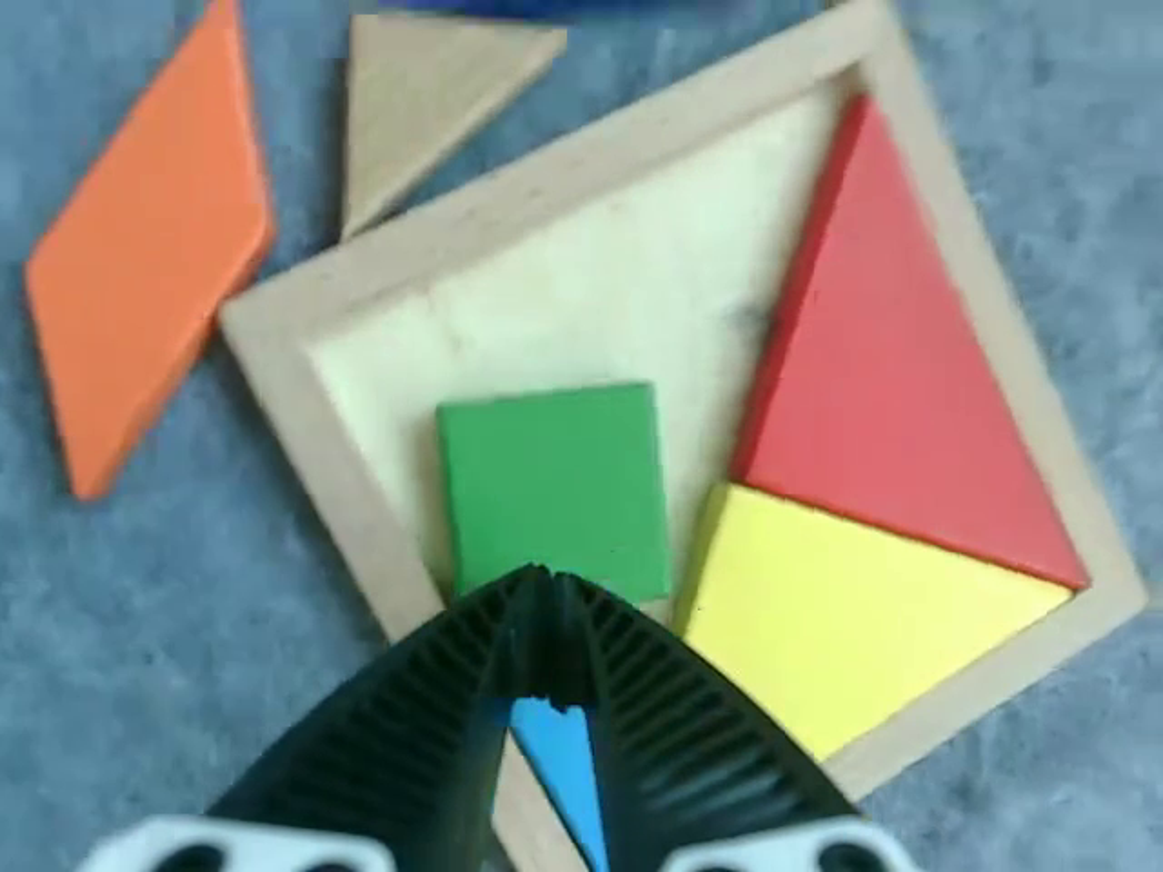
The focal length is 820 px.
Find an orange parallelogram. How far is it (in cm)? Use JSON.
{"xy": [153, 271], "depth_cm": 12.3}
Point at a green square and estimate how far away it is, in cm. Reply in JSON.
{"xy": [555, 482], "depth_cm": 13.1}
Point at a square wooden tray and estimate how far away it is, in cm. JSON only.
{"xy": [547, 173], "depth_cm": 13.2}
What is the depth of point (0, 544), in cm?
12.7
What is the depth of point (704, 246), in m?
0.144
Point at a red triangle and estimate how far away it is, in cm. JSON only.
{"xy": [889, 409], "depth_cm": 14.2}
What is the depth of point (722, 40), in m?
0.146
